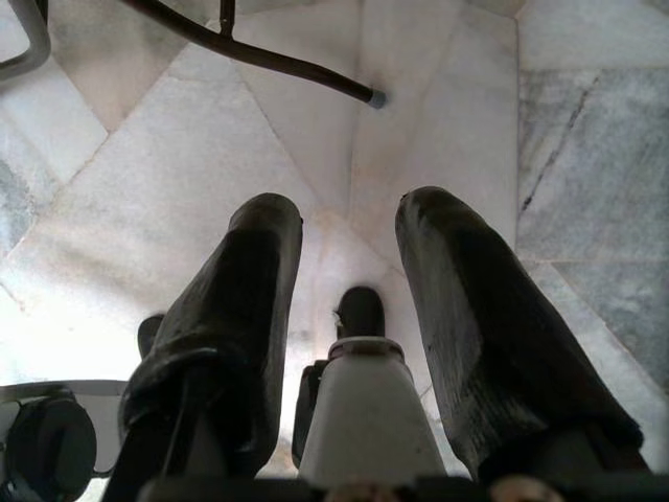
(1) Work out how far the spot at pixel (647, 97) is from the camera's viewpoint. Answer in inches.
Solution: 25.2 inches
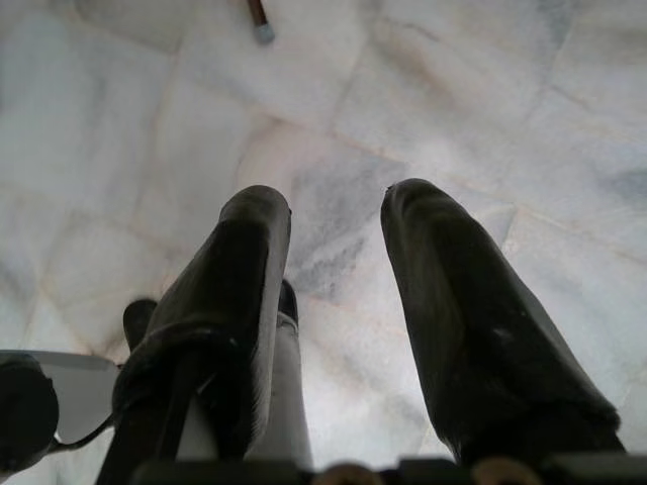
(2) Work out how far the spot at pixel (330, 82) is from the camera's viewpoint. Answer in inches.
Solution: 25.6 inches
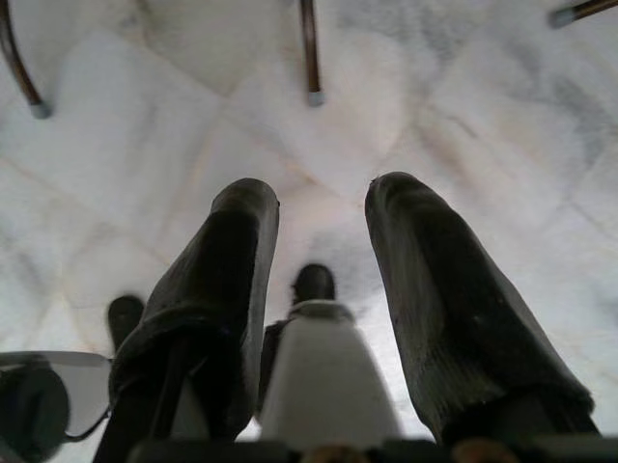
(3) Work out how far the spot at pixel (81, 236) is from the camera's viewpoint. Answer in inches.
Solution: 26.4 inches
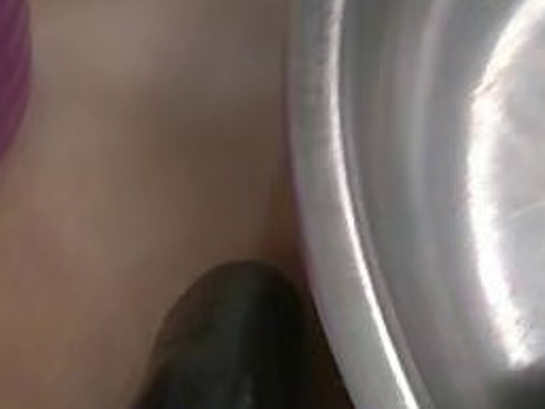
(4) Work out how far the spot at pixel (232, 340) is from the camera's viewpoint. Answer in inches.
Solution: 3.4 inches
